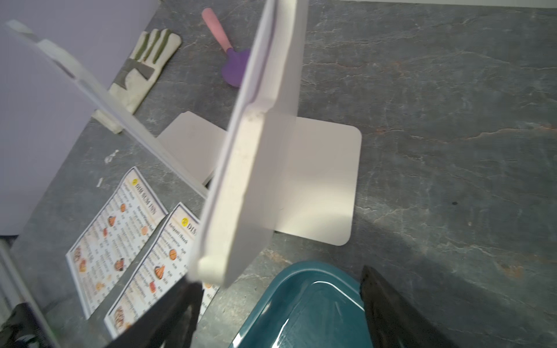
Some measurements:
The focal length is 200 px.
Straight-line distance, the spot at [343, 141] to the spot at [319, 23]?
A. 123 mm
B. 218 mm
B
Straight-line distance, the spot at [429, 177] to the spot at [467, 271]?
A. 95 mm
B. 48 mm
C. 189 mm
A
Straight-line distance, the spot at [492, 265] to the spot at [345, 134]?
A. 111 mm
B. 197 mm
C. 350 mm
B
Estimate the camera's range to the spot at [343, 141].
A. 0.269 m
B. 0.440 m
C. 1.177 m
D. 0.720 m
A
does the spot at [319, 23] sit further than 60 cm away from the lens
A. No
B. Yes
A
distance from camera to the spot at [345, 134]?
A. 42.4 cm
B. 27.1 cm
B
